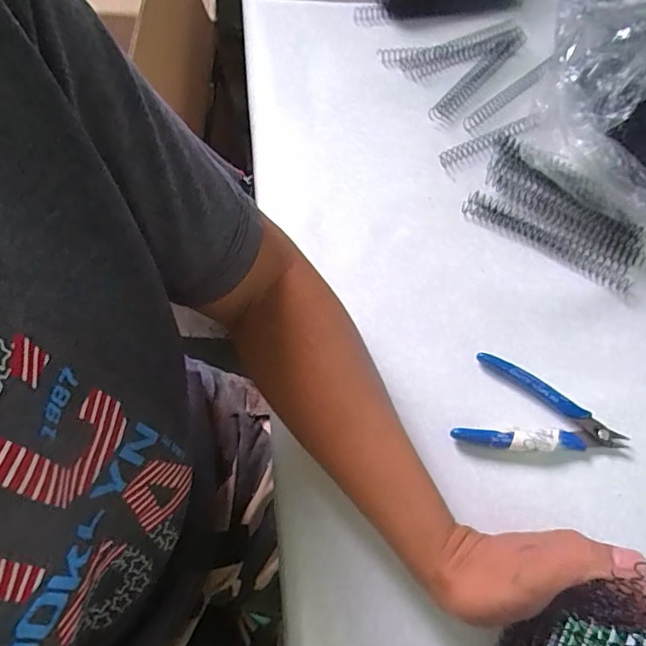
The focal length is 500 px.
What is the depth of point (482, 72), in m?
0.51
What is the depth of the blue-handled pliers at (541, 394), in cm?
36.1
